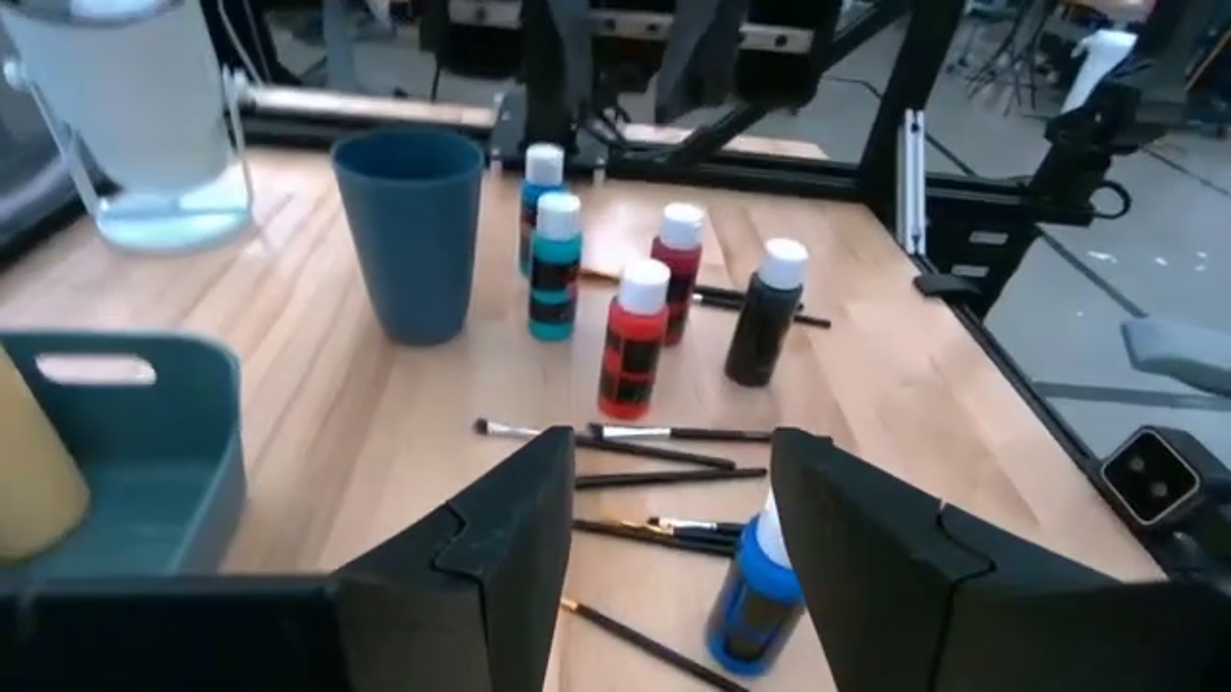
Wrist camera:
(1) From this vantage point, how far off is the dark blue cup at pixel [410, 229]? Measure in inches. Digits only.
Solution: 13.6
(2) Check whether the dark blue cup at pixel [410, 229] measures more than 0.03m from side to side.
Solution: Yep
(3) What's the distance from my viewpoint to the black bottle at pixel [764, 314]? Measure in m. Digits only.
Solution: 0.387
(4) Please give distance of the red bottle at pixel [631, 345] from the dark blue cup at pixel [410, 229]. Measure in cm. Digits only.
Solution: 13.9
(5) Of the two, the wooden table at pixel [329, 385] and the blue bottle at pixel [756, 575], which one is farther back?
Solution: wooden table
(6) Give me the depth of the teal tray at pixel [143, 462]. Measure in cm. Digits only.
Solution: 30.4
